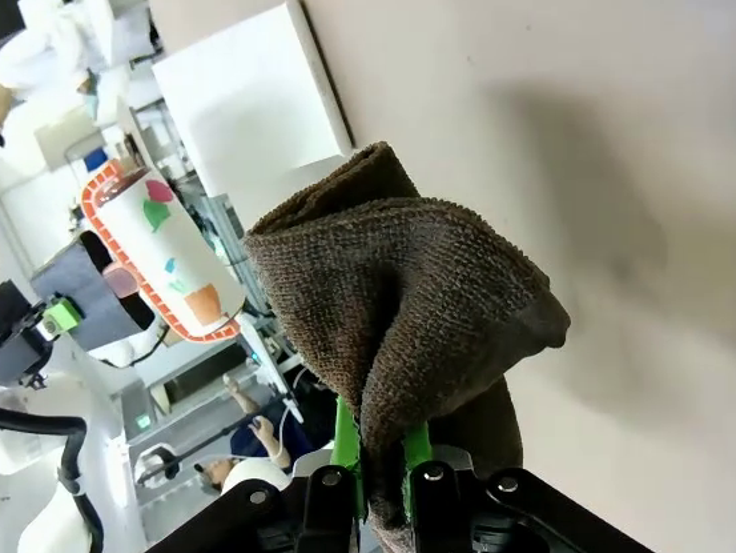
Between the spot at (341, 35) and the spot at (692, 312), which is at greater depth?
(A) the spot at (341, 35)
(B) the spot at (692, 312)
A
Depth-wise, the spot at (398, 513) or the spot at (635, 404): which comes first?
(A) the spot at (398, 513)
(B) the spot at (635, 404)
A
camera to the spot at (670, 527) distance pls
(A) 11.8 cm
(B) 21.3 cm
(C) 6.5 cm
B
distance from camera to the spot at (35, 145)?
(A) 153.0 cm
(B) 455.3 cm
(C) 785.3 cm
(D) 263.9 cm
B
What distance is the spot at (731, 259) from the camera at?
(A) 20.2 cm
(B) 12.9 cm
B
